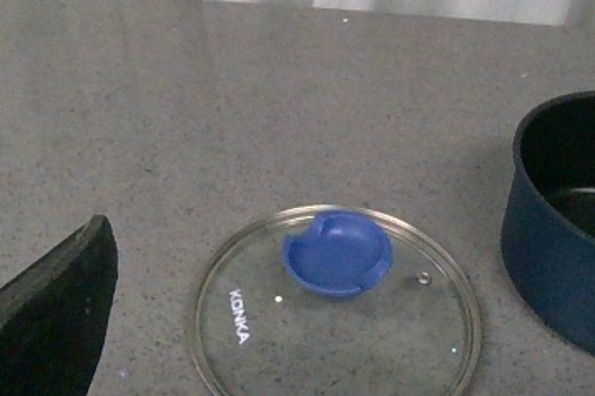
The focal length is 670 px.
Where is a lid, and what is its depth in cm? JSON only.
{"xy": [336, 335], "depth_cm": 37.5}
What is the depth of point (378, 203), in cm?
47.4
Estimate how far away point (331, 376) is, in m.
0.352
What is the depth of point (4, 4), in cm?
76.2
